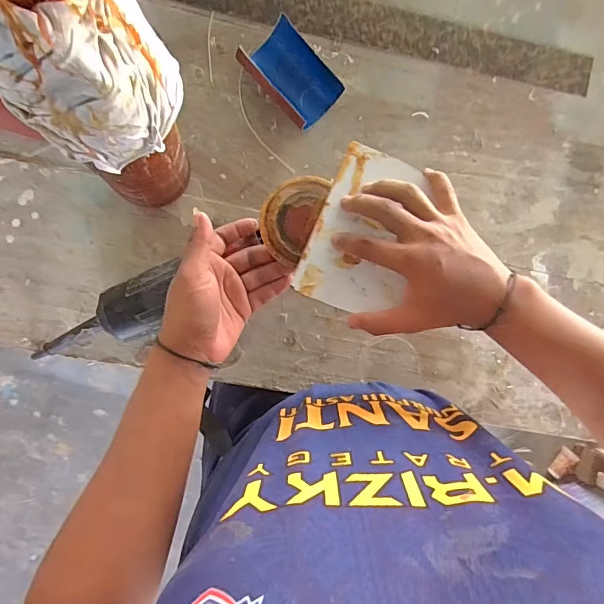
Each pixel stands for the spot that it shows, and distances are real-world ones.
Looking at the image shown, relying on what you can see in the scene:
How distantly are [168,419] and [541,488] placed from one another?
0.269 m

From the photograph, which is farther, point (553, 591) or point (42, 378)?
point (42, 378)

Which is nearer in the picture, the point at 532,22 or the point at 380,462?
the point at 380,462

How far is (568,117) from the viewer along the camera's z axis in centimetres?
52.7

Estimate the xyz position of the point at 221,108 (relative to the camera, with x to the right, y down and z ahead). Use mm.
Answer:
(-89, -215, 480)

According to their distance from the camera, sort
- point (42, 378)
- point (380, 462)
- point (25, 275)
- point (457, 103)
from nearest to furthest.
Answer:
point (380, 462)
point (25, 275)
point (457, 103)
point (42, 378)

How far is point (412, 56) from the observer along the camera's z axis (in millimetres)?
500

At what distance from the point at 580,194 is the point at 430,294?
336 millimetres

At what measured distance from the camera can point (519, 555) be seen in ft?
0.641

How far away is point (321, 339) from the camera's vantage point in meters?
0.499

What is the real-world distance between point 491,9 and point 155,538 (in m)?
0.652

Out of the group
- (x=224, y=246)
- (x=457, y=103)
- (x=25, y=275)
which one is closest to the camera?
(x=224, y=246)

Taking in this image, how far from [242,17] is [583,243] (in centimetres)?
48.9

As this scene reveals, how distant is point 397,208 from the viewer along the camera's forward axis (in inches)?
13.63

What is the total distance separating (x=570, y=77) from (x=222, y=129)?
43.0cm

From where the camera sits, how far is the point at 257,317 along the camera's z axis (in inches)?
19.39

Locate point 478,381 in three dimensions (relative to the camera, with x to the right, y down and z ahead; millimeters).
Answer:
(216, 97, 519)

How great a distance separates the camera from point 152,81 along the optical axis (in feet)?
0.895

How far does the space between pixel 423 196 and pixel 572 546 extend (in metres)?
0.257

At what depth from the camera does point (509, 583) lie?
184 mm

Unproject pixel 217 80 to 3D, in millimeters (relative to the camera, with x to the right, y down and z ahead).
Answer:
(-93, -246, 478)

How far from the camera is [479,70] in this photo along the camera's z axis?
509 millimetres

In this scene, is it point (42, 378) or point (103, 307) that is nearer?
point (103, 307)
